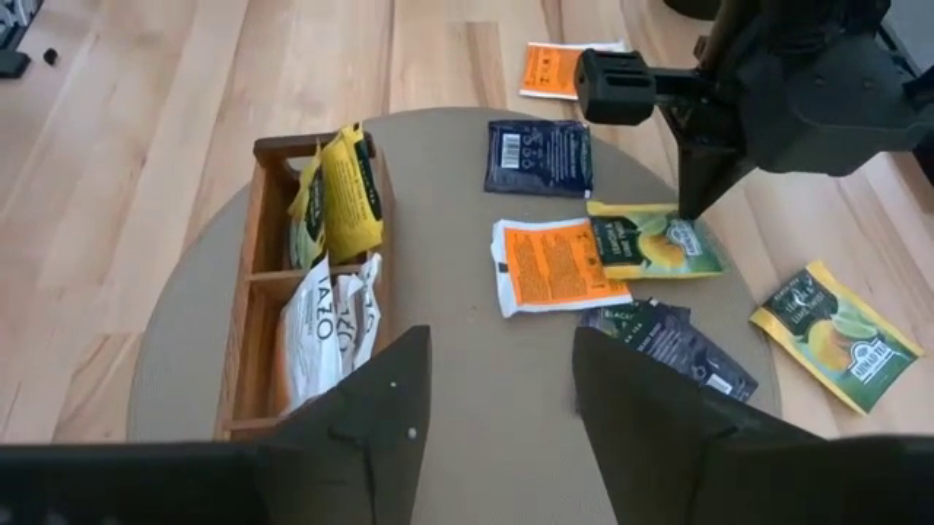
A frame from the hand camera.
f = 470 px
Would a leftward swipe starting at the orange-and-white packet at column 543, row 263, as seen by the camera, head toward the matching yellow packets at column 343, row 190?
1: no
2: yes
2
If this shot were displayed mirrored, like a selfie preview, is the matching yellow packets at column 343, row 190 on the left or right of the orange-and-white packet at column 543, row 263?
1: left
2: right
2
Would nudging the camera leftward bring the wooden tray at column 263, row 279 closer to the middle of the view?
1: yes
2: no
1
